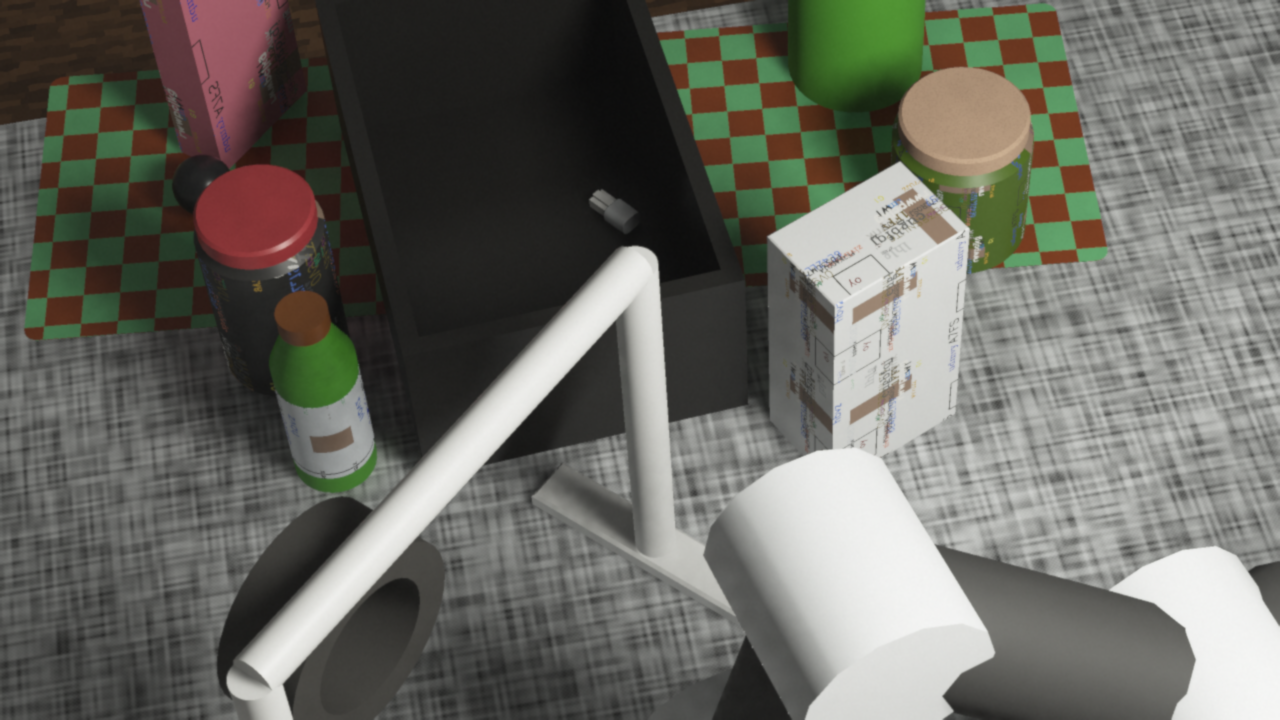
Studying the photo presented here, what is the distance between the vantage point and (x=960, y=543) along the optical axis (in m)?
1.554

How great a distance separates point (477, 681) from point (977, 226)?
41.7cm

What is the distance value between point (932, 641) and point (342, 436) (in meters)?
0.501

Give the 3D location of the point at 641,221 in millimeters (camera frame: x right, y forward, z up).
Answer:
(1, 1712, 89)

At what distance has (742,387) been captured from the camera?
160.7 centimetres

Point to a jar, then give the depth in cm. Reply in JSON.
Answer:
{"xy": [261, 261], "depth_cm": 153.9}

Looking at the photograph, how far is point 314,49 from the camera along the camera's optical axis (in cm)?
293.1

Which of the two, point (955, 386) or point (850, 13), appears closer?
point (955, 386)

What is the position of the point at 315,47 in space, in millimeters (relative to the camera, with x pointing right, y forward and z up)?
(-357, 2933, 344)

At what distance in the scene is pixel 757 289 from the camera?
1.678 meters

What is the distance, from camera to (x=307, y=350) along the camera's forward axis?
1.505 m

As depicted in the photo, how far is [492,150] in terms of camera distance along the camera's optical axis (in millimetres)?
1755

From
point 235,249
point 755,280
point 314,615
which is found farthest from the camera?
point 755,280

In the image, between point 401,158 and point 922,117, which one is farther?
point 401,158

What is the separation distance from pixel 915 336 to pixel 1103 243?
0.224 metres

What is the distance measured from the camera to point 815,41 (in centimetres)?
172.6

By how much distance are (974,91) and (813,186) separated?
14.6 centimetres

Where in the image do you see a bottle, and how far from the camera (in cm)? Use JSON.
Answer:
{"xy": [321, 396], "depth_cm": 152.3}

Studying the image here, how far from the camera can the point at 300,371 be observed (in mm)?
1512
